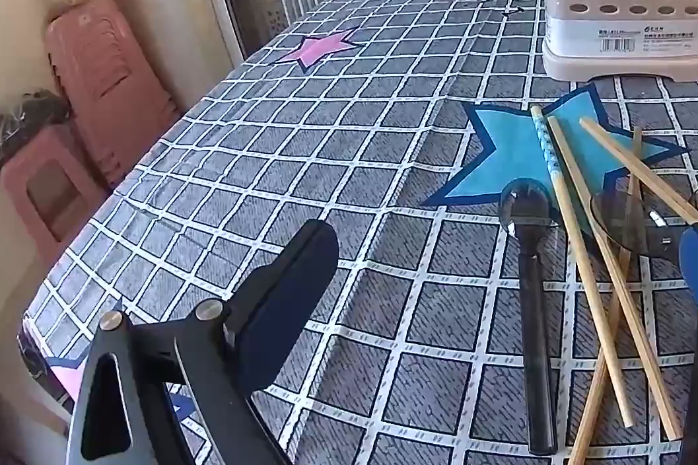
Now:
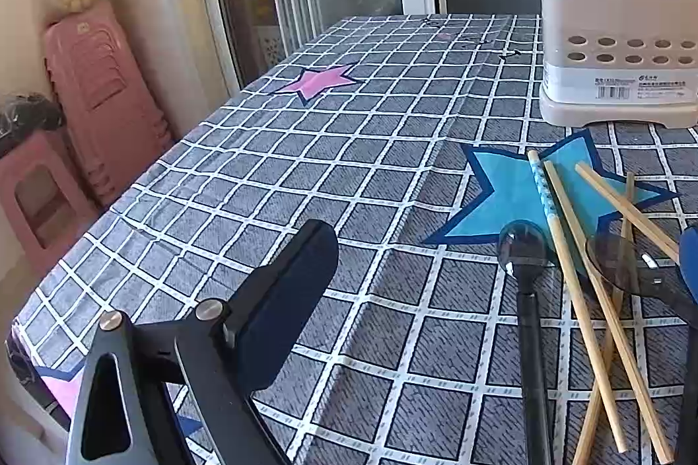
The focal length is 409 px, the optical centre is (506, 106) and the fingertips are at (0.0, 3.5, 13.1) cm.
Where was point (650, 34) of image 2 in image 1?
out of view
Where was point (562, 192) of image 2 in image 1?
[567, 148]
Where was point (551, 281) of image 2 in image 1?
[555, 242]
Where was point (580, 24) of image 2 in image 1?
out of view
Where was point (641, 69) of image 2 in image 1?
[646, 20]
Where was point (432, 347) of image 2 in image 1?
[430, 313]
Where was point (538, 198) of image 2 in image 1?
[541, 154]
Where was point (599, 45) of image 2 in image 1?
out of view
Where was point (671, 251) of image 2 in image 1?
[681, 209]
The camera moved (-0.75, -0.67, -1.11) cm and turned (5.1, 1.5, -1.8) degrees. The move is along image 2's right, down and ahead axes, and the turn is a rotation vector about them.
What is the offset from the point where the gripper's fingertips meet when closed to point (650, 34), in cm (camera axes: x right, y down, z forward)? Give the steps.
Same point in image 1: out of view, so can't triangulate
Depth by eye: about 32.2 cm
Right of the camera: about 12.0 cm
Down from the camera: about -6.0 cm
Offset = (right, down, depth) - fingertips = (12.0, -6.0, 32.2) - (0.0, 3.5, 13.1) = (12.0, -9.5, 19.1) cm
If I closed now, would that point be between the fingertips? no
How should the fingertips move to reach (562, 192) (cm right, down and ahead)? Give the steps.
Same point in image 1: (567, 148)
Lens distortion: small
Corrected for the turn = (567, 148) rotated by (-5.1, -1.5, 1.8) degrees = (555, 187)
Shift in x = 555 - 562 = -7 px, too small to triangulate
Depth by eye: about 28.0 cm
Right of the camera = (x - centre x) * depth / focal length = (562 - 506) * 28.0 / 409 = 3.8 cm
Down from the camera = (y - centre y) * depth / focal length = (192 - 106) * 28.0 / 409 = 5.9 cm
Offset = (right, down, depth) - fingertips = (3.8, 5.9, 28.0) - (0.0, 3.5, 13.1) = (3.8, 2.4, 14.9) cm
If I closed now, would that point be between the fingertips? no
